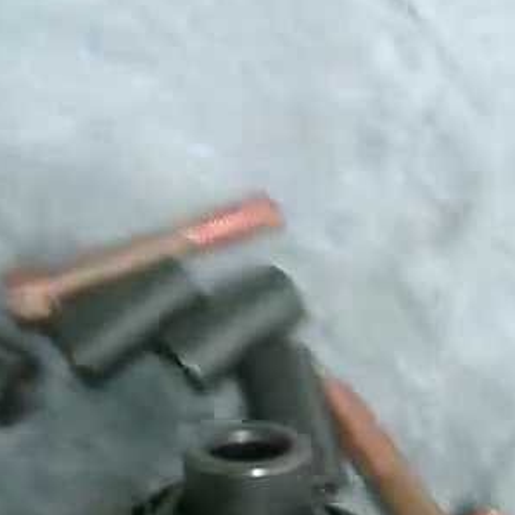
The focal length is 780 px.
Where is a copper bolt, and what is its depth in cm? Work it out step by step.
Position in the image: (33, 291)
Opposite edges: (7, 300), (282, 218)
Apparent size = √((282 − 7)² + (300 − 218)²) = 287 px
Real size ≈ 7.3 cm
Depth = focal length × real size / apparent size = 780 × 7.3 / 287 = 19.8 cm
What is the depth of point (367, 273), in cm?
20.6
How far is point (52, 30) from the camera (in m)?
0.242
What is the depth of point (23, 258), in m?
0.200
